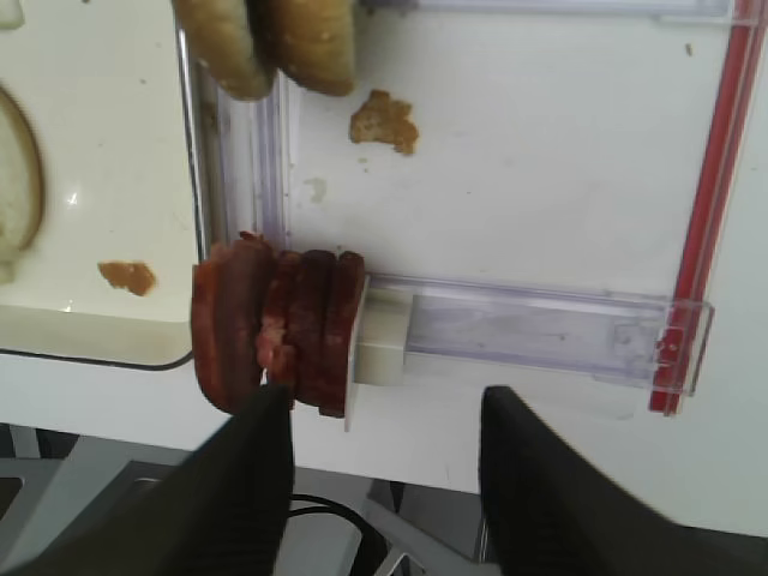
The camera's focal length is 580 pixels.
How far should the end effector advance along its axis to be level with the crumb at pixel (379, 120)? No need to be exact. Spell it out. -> One hundred twenty-five millimetres.
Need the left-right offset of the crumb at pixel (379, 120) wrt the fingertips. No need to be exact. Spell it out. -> Two millimetres to the left.
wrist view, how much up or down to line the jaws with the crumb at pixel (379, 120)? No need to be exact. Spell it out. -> Forty-six millimetres up.
